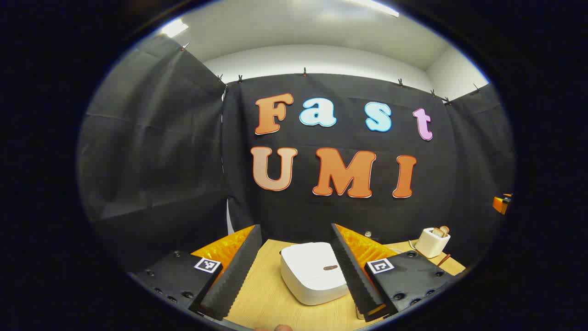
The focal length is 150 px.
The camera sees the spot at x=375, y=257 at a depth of 74 millimeters.
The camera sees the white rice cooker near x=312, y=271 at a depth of 317 millimeters.
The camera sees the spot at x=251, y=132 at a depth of 976 millimeters.
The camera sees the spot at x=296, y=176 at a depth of 887 millimeters.
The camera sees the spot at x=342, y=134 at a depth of 835 millimeters.
